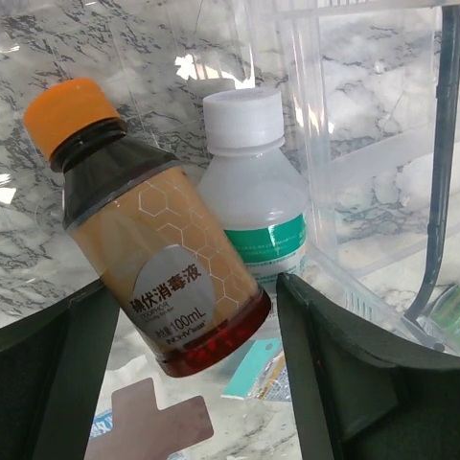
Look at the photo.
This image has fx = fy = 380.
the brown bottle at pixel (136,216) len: 3.9 inches
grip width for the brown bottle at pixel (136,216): 1.6 inches
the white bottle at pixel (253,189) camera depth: 5.4 inches
